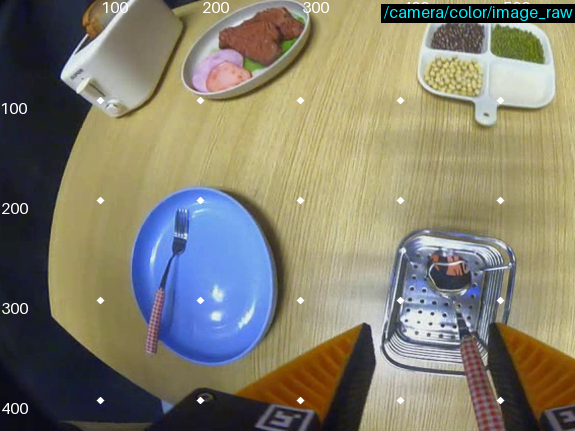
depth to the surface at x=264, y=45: 378 millimetres
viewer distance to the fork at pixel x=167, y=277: 367 millimetres
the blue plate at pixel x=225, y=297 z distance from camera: 328 millimetres
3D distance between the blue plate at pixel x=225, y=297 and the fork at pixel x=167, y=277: 88 millimetres
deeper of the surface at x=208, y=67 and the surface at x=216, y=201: the surface at x=208, y=67
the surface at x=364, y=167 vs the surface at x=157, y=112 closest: the surface at x=364, y=167
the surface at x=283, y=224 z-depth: 326 millimetres
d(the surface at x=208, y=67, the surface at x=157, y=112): 112 millimetres
